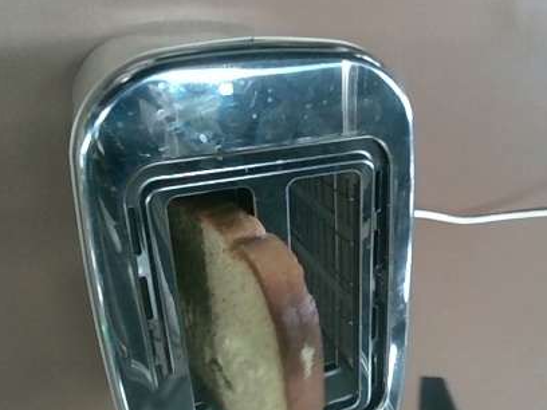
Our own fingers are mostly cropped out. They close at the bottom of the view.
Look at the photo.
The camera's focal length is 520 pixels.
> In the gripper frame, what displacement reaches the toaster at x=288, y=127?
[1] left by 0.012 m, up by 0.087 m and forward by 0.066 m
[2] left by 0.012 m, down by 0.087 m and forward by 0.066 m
1
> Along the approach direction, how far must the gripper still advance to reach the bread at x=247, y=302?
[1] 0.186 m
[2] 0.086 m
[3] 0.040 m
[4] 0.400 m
3
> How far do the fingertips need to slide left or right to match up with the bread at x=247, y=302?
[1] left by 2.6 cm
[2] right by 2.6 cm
1
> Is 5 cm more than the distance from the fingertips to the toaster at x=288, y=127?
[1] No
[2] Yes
1
